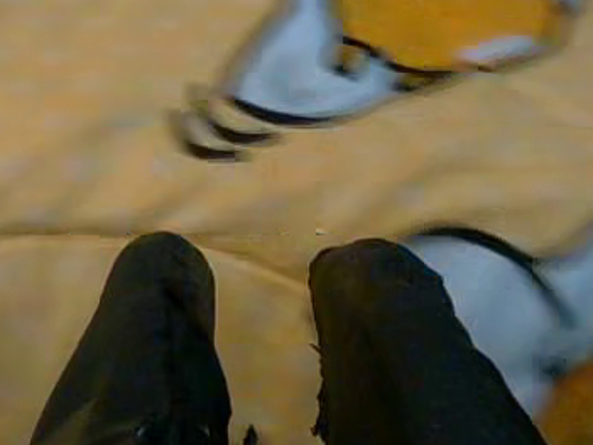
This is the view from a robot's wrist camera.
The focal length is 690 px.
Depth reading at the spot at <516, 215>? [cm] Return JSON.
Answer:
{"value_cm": 28.5}
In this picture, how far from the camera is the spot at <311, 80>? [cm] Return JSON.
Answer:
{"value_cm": 30.5}
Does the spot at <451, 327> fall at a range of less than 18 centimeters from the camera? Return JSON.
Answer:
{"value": true}
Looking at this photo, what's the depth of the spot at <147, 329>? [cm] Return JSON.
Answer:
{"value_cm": 7.1}
